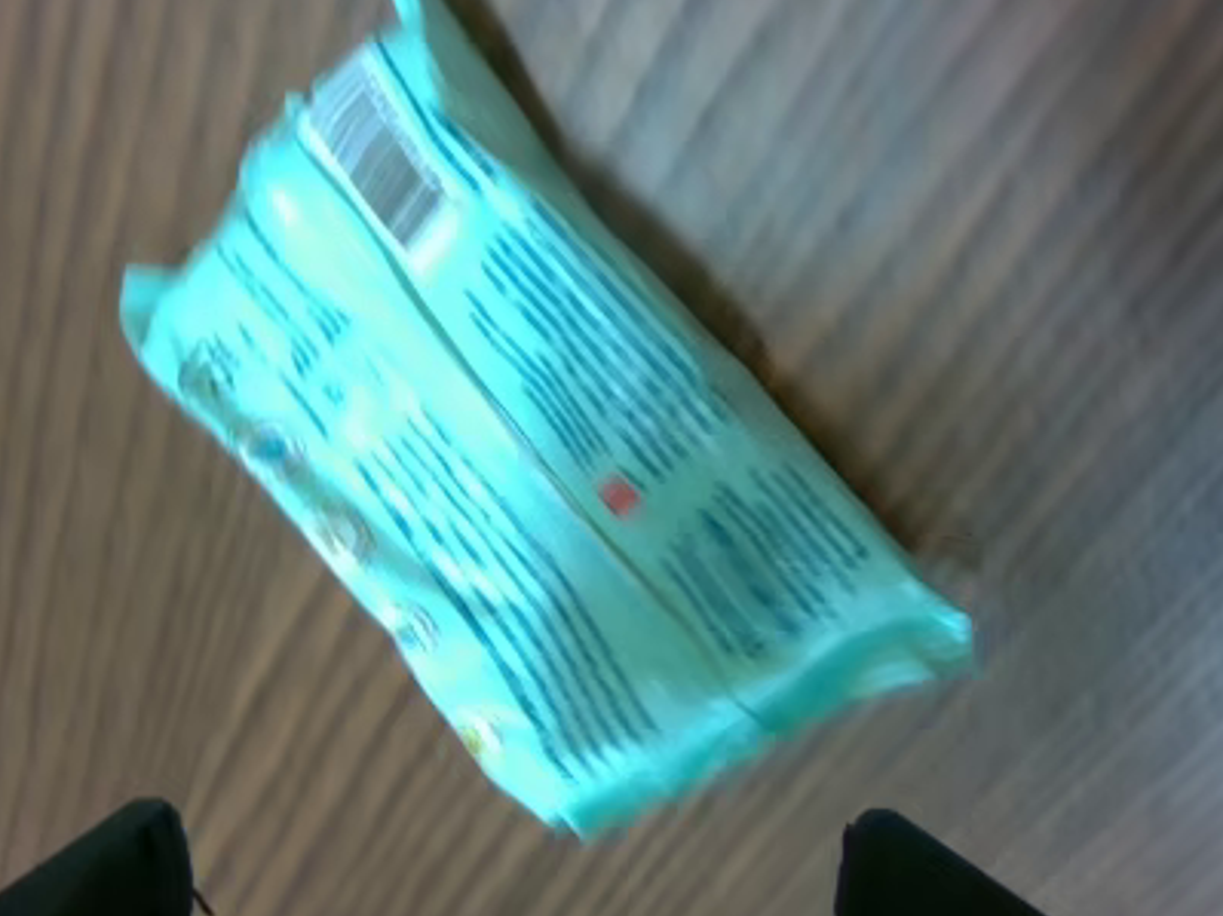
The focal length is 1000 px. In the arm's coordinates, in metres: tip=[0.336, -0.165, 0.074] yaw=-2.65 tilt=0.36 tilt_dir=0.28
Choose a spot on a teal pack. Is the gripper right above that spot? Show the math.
Teal pack: pixel (642, 592)
Going straight down, the gripper lands at: (648, 623)
Error right in the picture ≈ -0.001 m
Error up in the picture ≈ 0.004 m
Picture right, in the arm's axes = (cos(yaw), sin(yaw)) = (cos(-2.65), sin(-2.65)) = (-0.882, -0.472)
Picture up, in the arm's axes = (-sin(yaw), cos(yaw)) = (0.472, -0.882)
Move = error right × picture right + error up × picture up = -0.001 × (-0.882, -0.472) + 0.004 × (0.472, -0.882) = (0.003, -0.003) m
New position = tip + move = (0.336, -0.165) + (0.003, -0.003) = (0.339, -0.168) m
Distance to move = √(0.003² + (-0.003)²) = 0.004 m
Lined up (within 0.02 m)? 0.004 < 0.02, so yes
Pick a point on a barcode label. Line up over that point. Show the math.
Barcode label: pixel (357, 124)
Going straight down, the gripper lands at: (648, 623)
Error right in the picture ≈ -0.046 m
Error up in the picture ≈ 0.066 m
Picture right, in the arm's axes = (cos(yaw), sin(yaw)) = (cos(-2.65), sin(-2.65)) = (-0.882, -0.472)
Picture up, in the arm's axes = (-sin(yaw), cos(yaw)) = (0.472, -0.882)
Move = error right × picture right + error up × picture up = -0.046 × (-0.882, -0.472) + 0.066 × (0.472, -0.882) = (0.072, -0.037) m
New position = tip + move = (0.336, -0.165) + (0.072, -0.037) = (0.408, -0.202) m
Distance to move = √(0.072² + (-0.037)²) = 0.081 m
Lined up before moving (within 0.02 m)? 0.081 ≥ 0.02, so no
